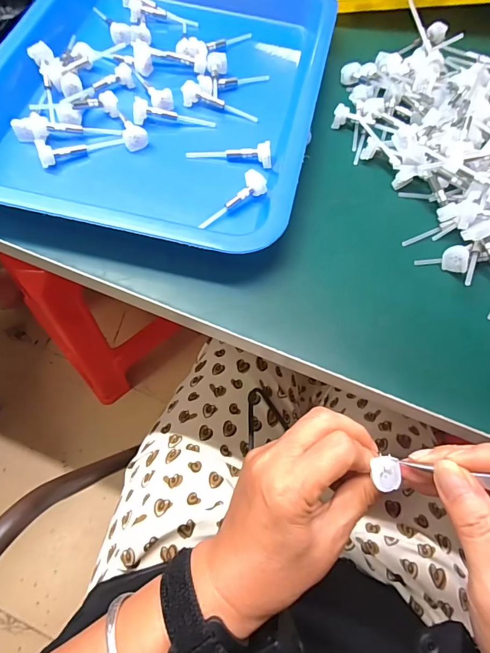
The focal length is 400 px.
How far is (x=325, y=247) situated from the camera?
295 mm

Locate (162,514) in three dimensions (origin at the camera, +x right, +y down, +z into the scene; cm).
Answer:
(-8.3, 18.8, 39.8)

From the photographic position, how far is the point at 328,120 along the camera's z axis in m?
0.352

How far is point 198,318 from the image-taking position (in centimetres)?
26.5

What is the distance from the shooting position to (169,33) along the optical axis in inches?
15.74

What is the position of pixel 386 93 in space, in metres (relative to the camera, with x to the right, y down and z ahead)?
(0.127, -0.209, 0.357)

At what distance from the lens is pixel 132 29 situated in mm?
370

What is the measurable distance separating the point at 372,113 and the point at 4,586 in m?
1.067

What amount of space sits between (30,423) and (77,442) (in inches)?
5.31

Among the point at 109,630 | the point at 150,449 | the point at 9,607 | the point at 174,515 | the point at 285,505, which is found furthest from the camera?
the point at 9,607

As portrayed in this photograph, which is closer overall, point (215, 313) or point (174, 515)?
point (215, 313)

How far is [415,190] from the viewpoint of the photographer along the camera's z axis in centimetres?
32.6

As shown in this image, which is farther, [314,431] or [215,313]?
[215,313]

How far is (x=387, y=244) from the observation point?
30.2cm

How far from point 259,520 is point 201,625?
2.51 inches

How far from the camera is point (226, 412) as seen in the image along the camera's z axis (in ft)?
1.526

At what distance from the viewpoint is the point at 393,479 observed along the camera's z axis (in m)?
0.232

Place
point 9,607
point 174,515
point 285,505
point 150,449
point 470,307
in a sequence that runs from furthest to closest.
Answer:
point 9,607
point 150,449
point 174,515
point 470,307
point 285,505

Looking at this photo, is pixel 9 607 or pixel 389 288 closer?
pixel 389 288

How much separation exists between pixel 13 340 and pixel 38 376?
13.4 centimetres

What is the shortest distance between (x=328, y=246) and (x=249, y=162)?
96 mm

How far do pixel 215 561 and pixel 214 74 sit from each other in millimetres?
374

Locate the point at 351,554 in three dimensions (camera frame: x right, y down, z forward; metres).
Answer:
(0.104, 0.224, 0.389)
